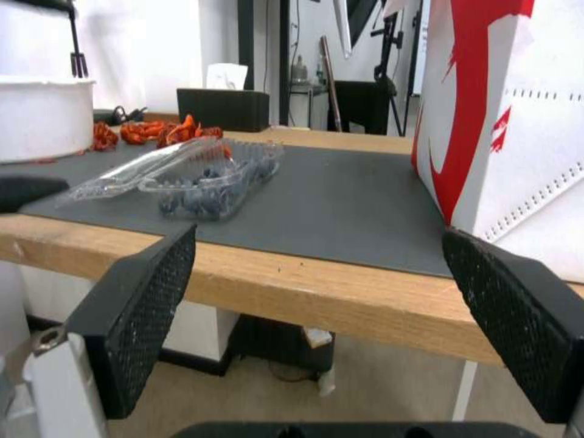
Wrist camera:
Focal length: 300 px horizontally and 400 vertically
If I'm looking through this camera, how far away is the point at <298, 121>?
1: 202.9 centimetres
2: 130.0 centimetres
1
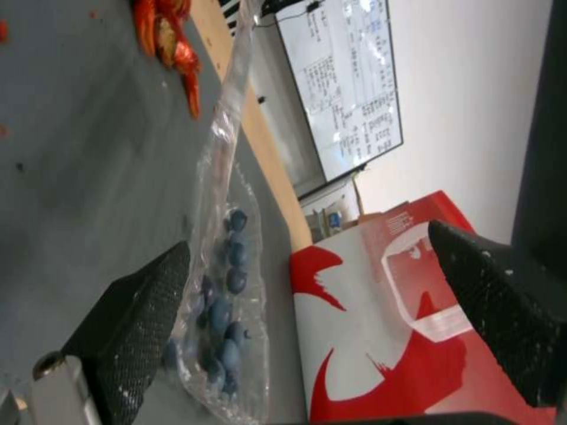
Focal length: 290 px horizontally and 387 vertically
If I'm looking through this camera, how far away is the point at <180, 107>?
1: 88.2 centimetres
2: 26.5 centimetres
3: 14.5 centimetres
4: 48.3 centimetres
2
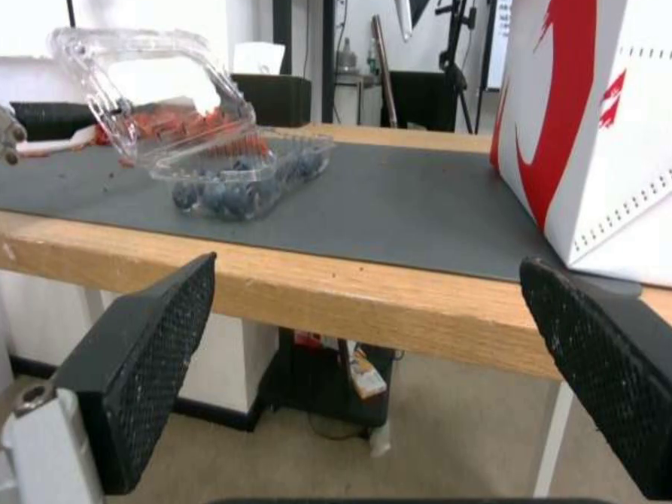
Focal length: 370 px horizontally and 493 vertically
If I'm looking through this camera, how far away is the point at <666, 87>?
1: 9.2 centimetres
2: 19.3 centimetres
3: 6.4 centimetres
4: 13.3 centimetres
2
